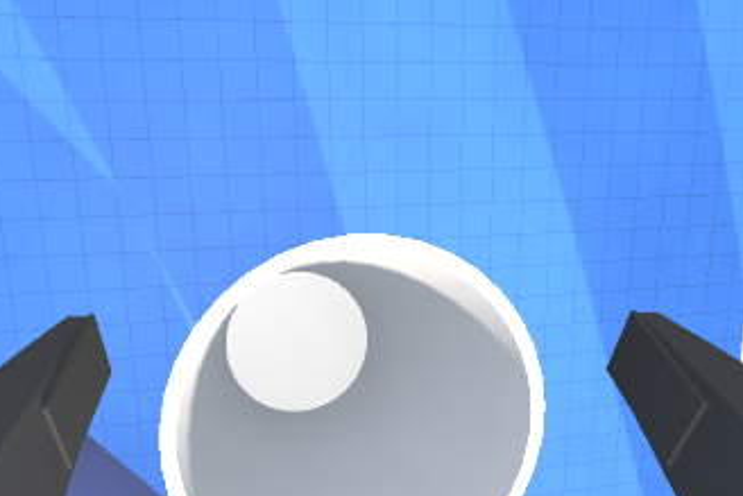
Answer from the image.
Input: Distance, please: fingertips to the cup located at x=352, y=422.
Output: Roughly 7.0 cm.
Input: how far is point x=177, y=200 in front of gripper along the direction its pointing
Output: Roughly 7.7 cm.
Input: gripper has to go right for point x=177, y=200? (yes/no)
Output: No.
